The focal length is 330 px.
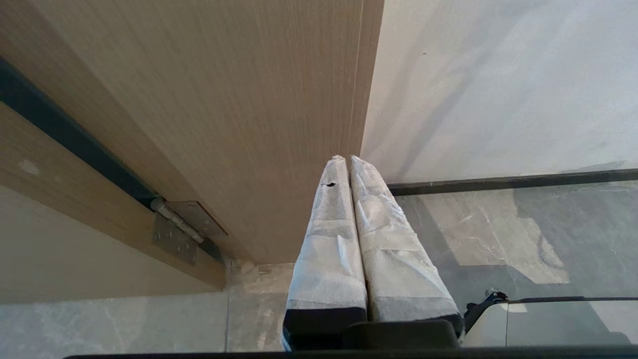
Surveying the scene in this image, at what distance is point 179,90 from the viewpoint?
248 mm

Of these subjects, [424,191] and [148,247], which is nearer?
[148,247]

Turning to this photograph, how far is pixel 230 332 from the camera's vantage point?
677 mm

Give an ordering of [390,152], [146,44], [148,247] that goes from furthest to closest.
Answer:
[390,152] > [148,247] > [146,44]

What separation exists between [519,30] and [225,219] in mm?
467

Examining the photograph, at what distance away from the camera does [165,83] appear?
240mm

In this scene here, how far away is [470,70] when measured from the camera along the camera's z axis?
0.456 metres

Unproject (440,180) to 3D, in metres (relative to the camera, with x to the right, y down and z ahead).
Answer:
(0.290, -0.010, 0.781)

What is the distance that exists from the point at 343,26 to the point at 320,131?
111 millimetres

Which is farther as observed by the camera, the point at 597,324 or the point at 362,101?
the point at 597,324

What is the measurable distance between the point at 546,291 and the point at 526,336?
0.332 m

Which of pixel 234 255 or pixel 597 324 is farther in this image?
pixel 234 255

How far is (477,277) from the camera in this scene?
0.712 metres

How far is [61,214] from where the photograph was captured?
296 mm

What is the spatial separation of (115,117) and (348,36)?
20.7 cm

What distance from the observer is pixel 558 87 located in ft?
1.641

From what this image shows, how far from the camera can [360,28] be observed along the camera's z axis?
210 millimetres

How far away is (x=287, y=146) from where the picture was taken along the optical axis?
12.66 inches

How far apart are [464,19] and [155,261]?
0.505 m

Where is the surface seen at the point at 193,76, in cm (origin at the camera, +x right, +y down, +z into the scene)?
(-9.1, -7.8, 23.5)

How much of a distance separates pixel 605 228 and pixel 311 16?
0.892 m

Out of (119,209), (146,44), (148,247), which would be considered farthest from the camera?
(148,247)

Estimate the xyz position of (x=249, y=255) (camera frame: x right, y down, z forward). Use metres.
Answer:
(-0.141, 0.143, 0.659)
